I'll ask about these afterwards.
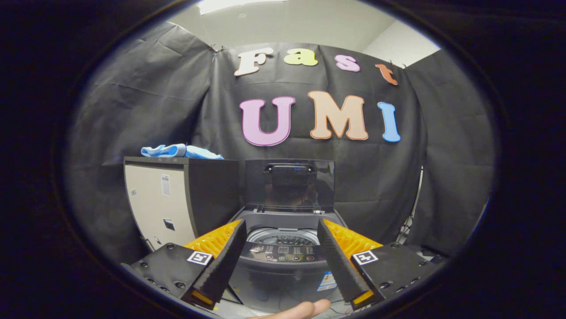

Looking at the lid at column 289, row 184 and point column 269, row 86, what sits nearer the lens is the lid at column 289, row 184.
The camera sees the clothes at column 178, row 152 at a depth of 30.6 centimetres.
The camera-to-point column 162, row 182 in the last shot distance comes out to 26.6 centimetres.
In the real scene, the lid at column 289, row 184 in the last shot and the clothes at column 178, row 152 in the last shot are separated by 40.7 centimetres, point to point.
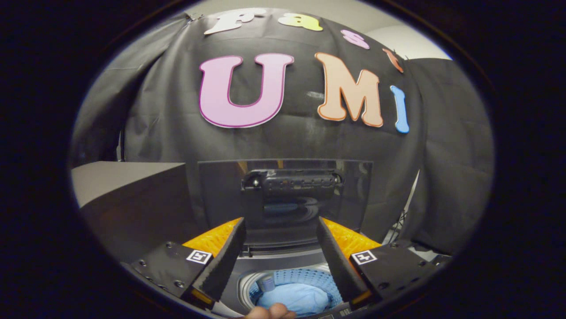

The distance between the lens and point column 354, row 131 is 47.1 centimetres.
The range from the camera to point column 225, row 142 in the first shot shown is 77.3 centimetres.
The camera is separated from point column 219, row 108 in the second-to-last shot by 75.7 centimetres.
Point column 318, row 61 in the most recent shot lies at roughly 38.2 centimetres from the camera.
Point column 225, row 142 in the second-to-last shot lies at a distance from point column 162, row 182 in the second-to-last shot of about 54.9 centimetres.
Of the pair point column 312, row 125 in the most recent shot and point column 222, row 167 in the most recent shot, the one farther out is point column 312, row 125 in the most recent shot.
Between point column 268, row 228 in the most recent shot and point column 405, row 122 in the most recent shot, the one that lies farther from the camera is point column 405, row 122 in the most recent shot.
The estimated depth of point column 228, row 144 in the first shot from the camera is 77.5 centimetres.
